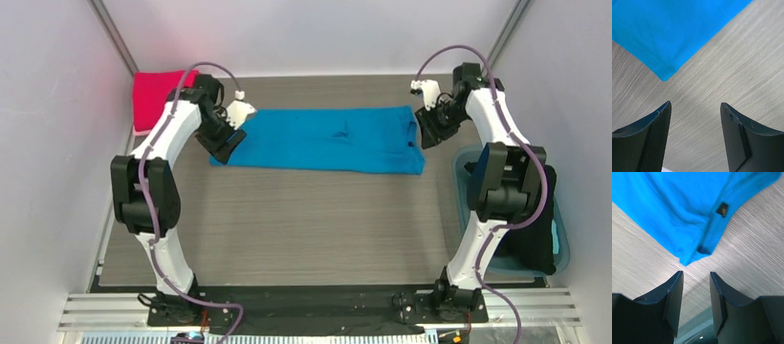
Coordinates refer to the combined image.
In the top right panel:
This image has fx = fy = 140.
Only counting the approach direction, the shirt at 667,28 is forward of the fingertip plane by 103 millimeters.
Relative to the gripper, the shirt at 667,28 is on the left.
